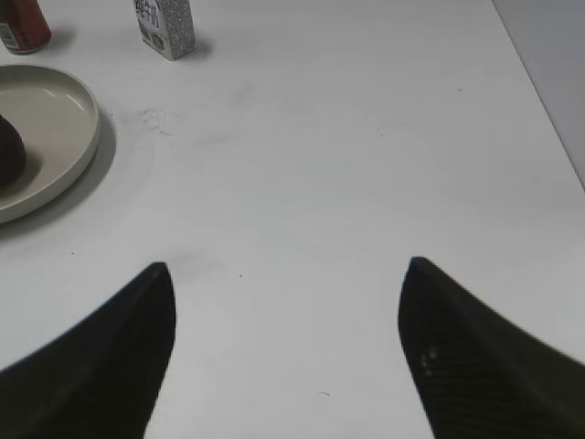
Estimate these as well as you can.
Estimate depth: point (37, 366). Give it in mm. 73 mm
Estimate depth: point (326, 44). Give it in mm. 558 mm
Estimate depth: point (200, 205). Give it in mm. 415 mm
